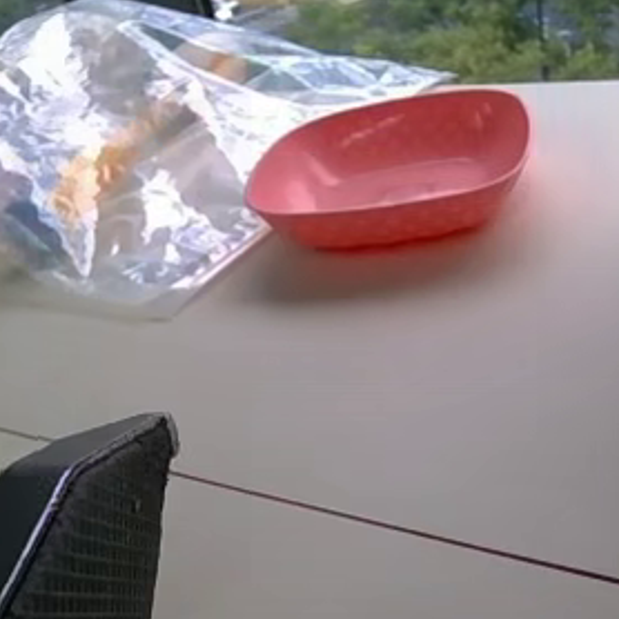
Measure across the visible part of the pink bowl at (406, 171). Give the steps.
Physical size ~ 15.2 cm
Edge pixels: (248, 203), (528, 147)
Size in pixels = sqrt((528 - 248)**2 + (203 - 147)**2) = 286 px
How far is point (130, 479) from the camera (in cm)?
8.6
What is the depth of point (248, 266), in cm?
47.7
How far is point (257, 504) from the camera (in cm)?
31.5
